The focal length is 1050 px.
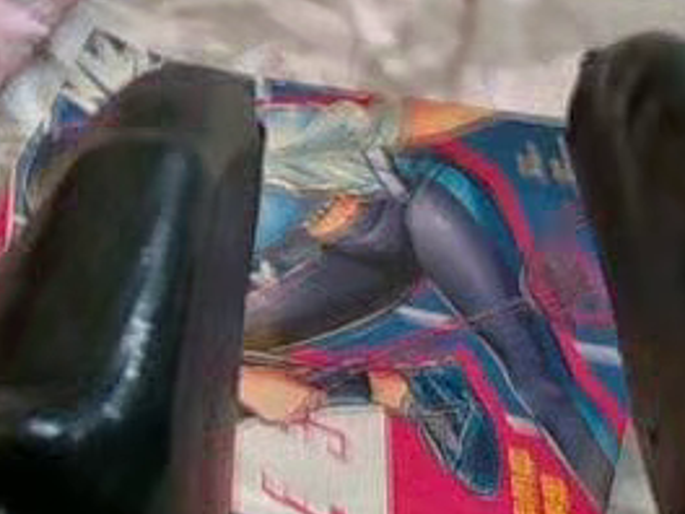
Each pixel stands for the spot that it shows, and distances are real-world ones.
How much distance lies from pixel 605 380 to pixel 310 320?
0.078 meters

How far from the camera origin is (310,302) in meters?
0.278

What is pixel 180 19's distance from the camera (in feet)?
1.194

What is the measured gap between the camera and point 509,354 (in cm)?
26.1

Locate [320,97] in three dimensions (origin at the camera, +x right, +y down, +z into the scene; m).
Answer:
(-0.007, -0.049, 0.318)

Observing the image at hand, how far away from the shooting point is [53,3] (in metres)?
0.358

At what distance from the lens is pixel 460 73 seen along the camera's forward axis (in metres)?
0.334

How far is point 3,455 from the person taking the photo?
0.065 m

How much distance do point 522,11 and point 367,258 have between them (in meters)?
0.121

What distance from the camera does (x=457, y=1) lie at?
0.355 m

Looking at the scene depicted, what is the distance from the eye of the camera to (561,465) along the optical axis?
0.245 m

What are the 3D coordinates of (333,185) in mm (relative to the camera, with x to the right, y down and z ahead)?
(-2, -20, 299)

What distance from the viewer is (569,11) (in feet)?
1.141

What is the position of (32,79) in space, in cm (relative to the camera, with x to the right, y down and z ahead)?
(-10.3, -5.9, 34.9)
